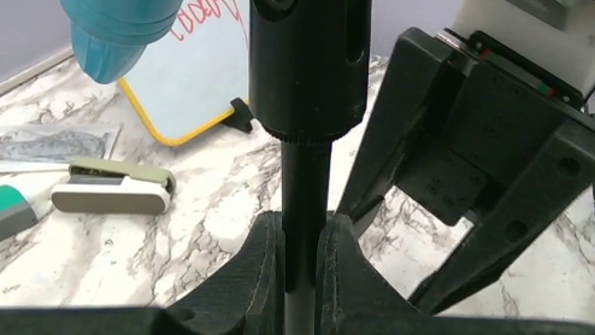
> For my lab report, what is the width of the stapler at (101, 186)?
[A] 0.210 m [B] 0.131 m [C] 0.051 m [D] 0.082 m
[C]
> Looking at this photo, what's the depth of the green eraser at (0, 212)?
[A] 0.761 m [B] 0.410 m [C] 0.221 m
[B]
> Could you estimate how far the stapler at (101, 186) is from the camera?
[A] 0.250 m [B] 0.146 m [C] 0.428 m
[C]
